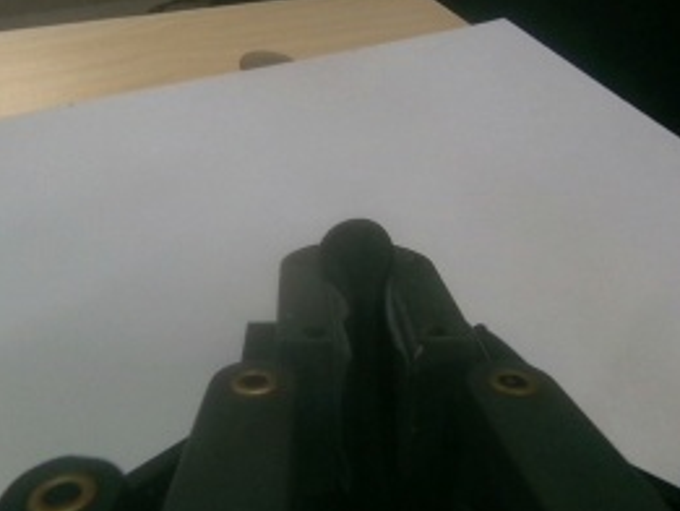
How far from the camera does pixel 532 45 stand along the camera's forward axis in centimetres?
49.4

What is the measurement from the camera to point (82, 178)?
0.764 ft

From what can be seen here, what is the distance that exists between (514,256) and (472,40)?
24.1 centimetres

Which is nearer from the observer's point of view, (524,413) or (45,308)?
(524,413)

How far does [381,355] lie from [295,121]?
23.8cm

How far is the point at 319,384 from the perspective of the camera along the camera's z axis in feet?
0.257

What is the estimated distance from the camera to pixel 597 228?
337 mm

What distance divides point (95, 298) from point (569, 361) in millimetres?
201

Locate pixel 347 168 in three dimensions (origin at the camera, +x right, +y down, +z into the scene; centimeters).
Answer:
(0.3, -4.6, 29.8)

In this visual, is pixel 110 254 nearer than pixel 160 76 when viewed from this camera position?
Yes

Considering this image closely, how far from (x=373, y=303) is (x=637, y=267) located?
0.896ft

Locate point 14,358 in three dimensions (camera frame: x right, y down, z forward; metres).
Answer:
(-0.105, 0.033, 0.174)

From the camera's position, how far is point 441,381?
0.247ft

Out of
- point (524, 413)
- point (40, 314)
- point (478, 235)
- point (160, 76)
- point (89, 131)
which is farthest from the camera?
point (160, 76)

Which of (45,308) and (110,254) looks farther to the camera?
(110,254)

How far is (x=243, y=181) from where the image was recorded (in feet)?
0.868

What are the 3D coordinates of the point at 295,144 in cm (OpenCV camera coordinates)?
(-2.4, -5.8, 29.7)

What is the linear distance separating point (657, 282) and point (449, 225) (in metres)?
0.123

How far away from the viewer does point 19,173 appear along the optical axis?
0.224m

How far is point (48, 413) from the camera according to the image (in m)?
0.167

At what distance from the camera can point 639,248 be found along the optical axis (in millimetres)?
336

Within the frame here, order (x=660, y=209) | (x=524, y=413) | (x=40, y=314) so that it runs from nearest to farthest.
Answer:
(x=524, y=413) < (x=40, y=314) < (x=660, y=209)

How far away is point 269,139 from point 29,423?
180mm
